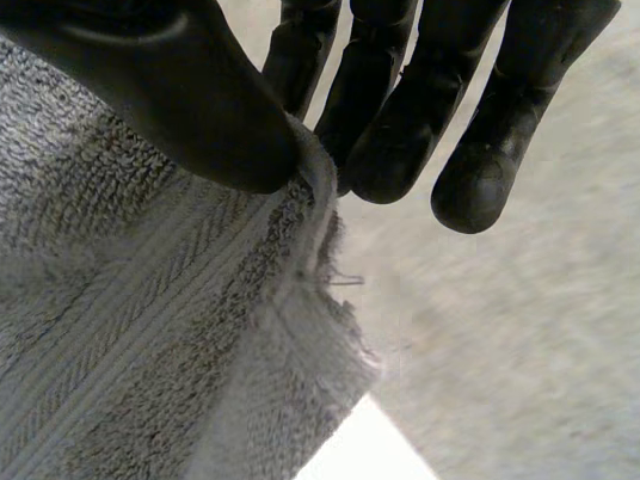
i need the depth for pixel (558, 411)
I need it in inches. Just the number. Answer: 25.7
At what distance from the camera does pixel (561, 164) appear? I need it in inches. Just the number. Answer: 24.1
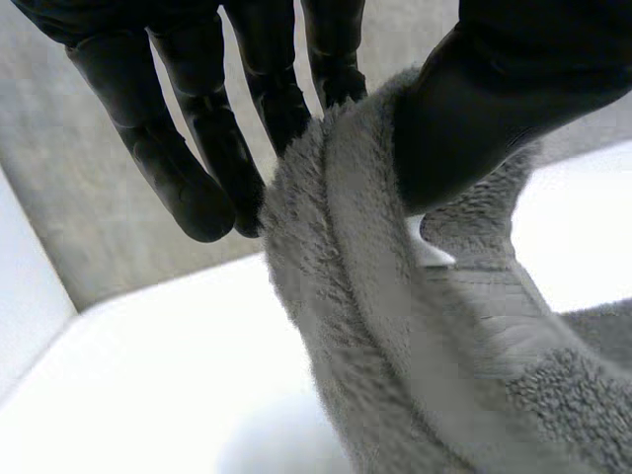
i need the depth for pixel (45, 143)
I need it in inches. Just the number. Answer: 23.0
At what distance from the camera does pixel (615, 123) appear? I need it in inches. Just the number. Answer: 29.3
